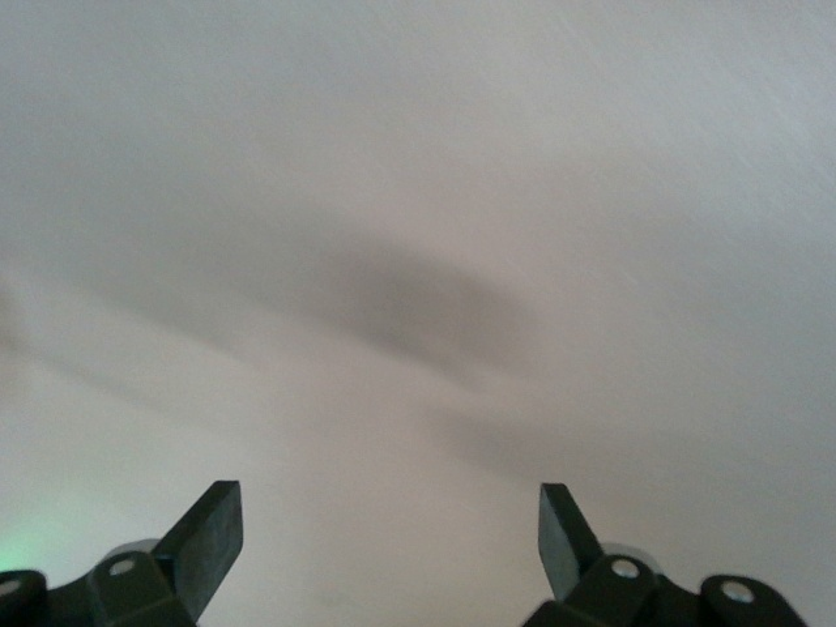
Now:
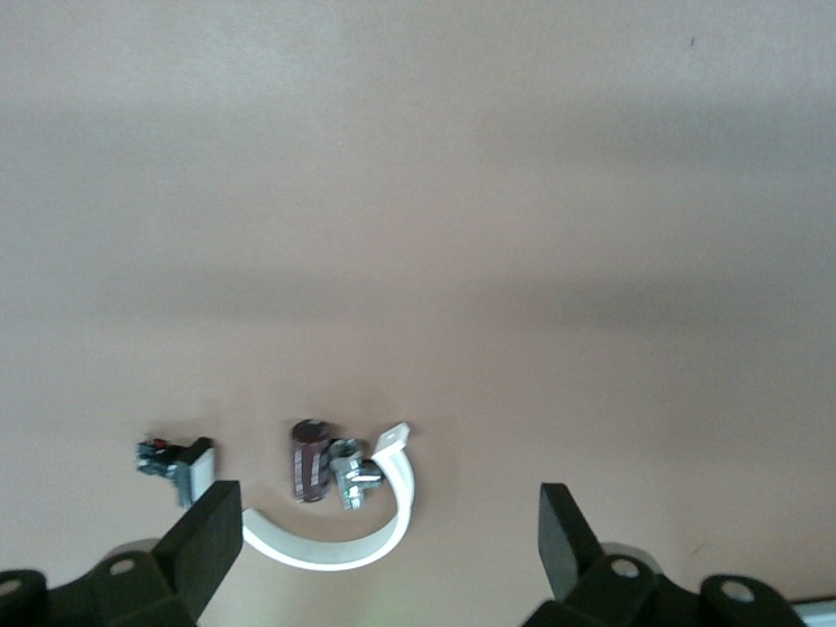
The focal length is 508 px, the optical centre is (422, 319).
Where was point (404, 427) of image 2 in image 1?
out of view
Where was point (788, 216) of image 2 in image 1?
[528, 146]
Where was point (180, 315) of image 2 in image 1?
out of view
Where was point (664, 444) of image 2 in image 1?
[301, 453]
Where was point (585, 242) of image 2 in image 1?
[199, 69]
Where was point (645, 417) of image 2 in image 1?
[277, 404]
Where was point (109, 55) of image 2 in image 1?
out of view
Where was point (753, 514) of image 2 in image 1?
[408, 586]
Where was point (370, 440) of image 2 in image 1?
out of view
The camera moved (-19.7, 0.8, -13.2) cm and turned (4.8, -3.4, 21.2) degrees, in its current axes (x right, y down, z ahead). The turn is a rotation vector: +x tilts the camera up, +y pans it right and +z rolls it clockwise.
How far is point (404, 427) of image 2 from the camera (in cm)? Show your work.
Match in image 1: out of view, so can't triangulate
Depth ~ 38.6 cm
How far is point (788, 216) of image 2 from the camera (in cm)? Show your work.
Match in image 1: (528, 146)
Lens distortion: small
Without the rotation = (528, 146) rotated by (-4.8, 3.4, -21.2) degrees = (495, 159)
Disparity in x = 495 - 788 = -293 px
Pixels from centre = 495 - 422 = 73 px
Depth = (focal length * move right - pixels from centre * move ahead) / disparity = (508 * (-19.7) - 73 * (-13.2)) / (-293) = (-10007.6 - (-963.6)) / (-293) = -9044 / (-293) = 30.9 cm
